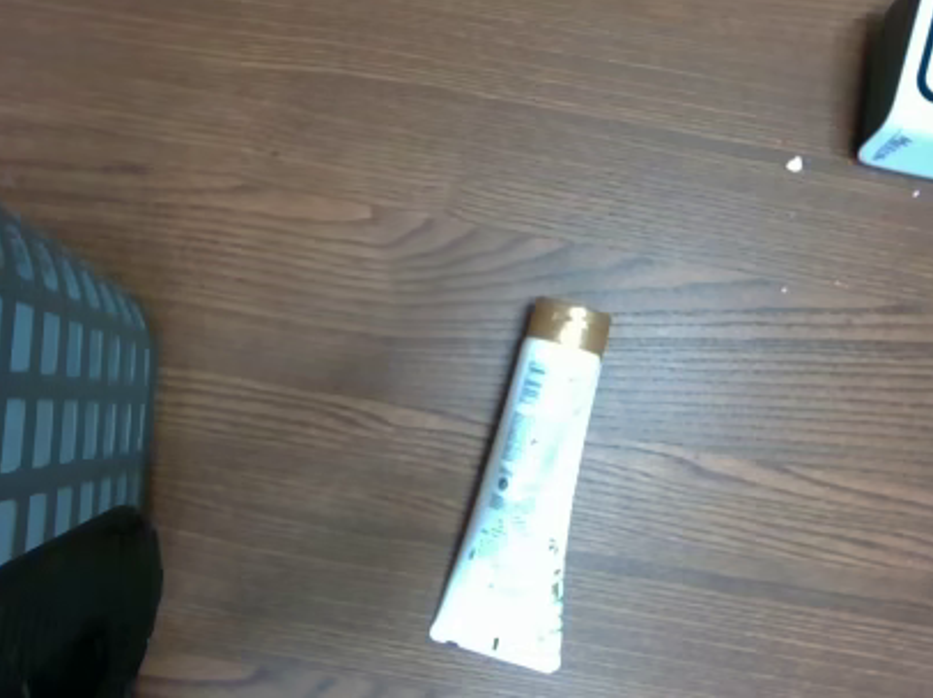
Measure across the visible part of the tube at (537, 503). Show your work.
Actual size: about 20.9 cm
Edge pixels: (492, 655), (594, 314)
Size in the image = sqrt((594 - 492)^2 + (655 - 314)^2) = 356 px
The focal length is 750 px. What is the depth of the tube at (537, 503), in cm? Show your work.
Distance = focal length * actual size / size in the image = 750 * 20.9 / 356 = 44.0 cm
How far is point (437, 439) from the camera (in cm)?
46.7
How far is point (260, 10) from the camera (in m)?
0.51
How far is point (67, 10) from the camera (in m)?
0.49
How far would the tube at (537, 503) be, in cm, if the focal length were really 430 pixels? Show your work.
Distance = focal length * actual size / size in the image = 430 * 20.9 / 356 = 25.2 cm
